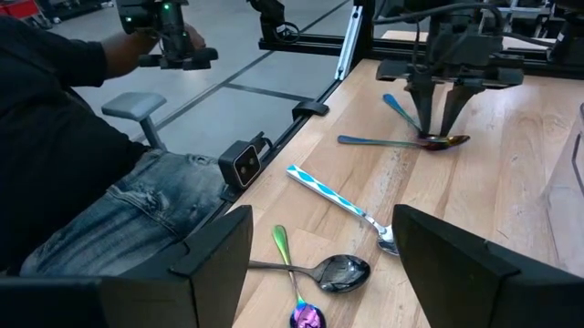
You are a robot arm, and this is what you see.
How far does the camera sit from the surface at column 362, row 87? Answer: 55.7 cm
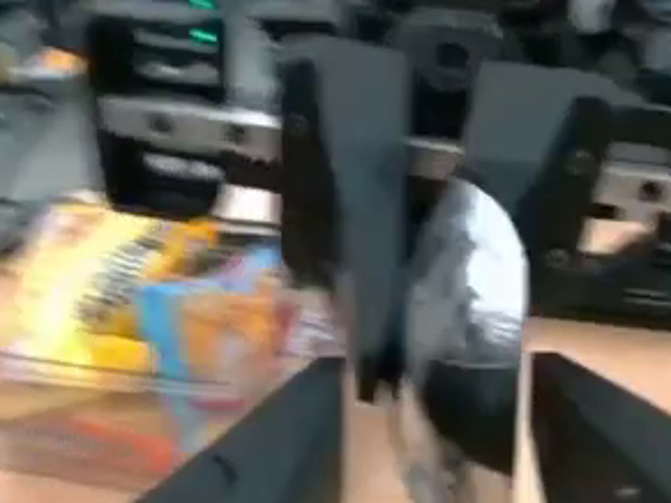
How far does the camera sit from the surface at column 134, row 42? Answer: 18.9 cm
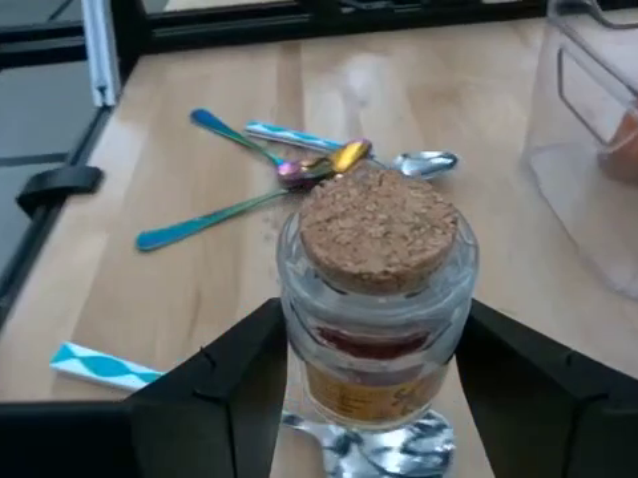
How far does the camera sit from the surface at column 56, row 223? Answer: 30.8 cm
